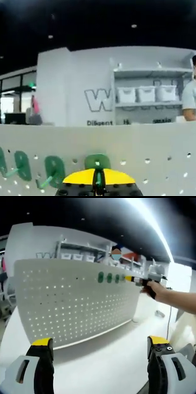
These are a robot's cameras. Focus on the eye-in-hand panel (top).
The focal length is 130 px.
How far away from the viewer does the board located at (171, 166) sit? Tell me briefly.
The board located at (171, 166) sits about 11 cm away.
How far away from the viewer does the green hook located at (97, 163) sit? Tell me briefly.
The green hook located at (97, 163) sits about 12 cm away.
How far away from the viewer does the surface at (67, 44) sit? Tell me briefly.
The surface at (67, 44) sits about 273 cm away.
